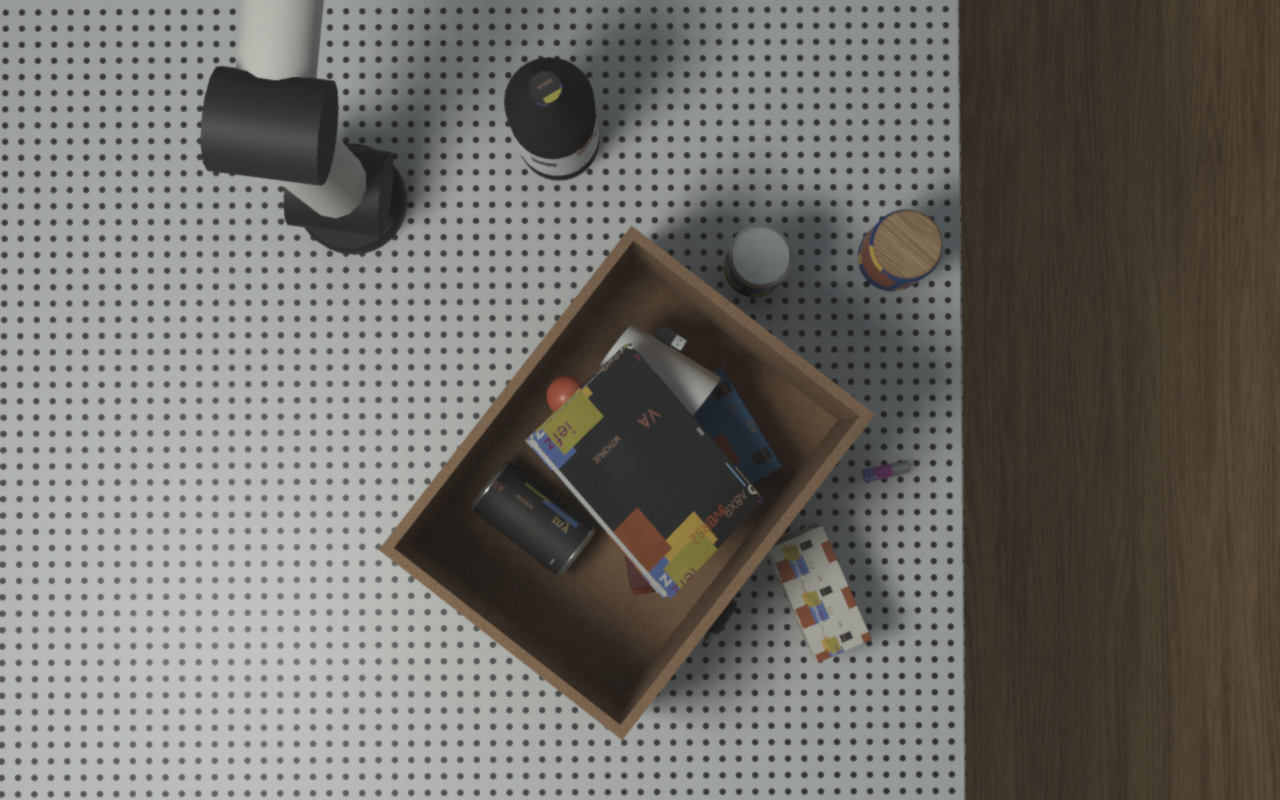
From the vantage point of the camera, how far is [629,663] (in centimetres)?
212.1

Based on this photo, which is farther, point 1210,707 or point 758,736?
point 1210,707

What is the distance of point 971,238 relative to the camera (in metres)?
2.771

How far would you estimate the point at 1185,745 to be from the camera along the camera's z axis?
275.1 centimetres

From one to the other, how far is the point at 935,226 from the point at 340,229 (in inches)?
23.98

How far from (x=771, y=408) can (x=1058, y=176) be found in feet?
2.788

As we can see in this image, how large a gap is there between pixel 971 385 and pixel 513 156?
0.903m

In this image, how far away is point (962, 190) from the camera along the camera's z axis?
2.773 metres

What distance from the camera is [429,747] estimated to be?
2122mm

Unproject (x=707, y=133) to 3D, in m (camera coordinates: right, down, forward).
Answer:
(0.073, -0.290, 2.140)

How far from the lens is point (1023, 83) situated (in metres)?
2.777

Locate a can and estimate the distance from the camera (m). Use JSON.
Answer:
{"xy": [758, 260], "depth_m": 2.014}

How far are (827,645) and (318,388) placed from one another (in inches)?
24.11

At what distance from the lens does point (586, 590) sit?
2123mm

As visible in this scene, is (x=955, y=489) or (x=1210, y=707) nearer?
(x=955, y=489)

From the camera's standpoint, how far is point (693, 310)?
2.132 metres

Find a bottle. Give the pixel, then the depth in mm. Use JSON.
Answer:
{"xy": [553, 118], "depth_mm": 1868}

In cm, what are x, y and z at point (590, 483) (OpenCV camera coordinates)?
(-4.8, 8.1, 191.6)

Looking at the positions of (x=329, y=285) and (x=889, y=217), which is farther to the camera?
(x=329, y=285)
